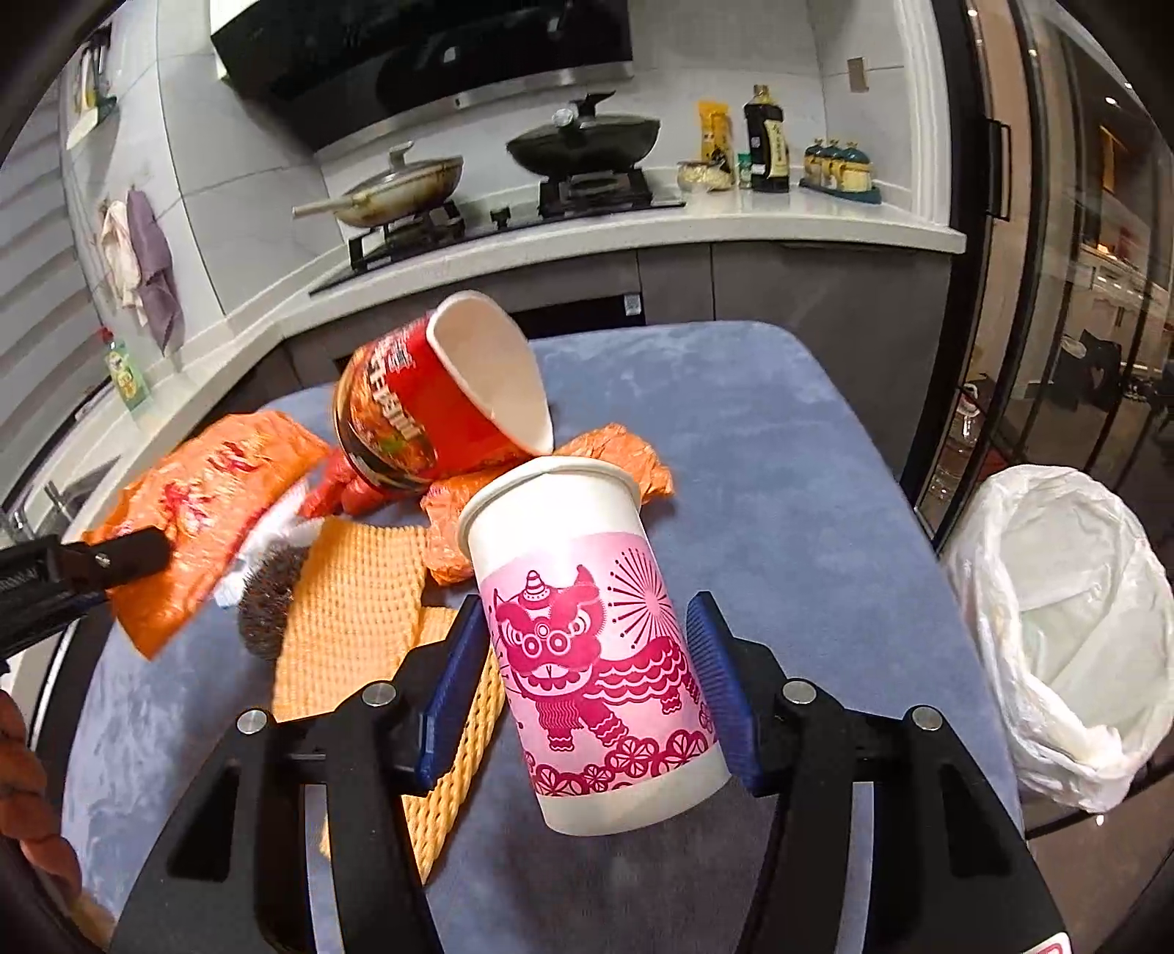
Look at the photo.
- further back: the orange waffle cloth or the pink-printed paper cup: orange waffle cloth
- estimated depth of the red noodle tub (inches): 8
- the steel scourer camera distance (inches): 8
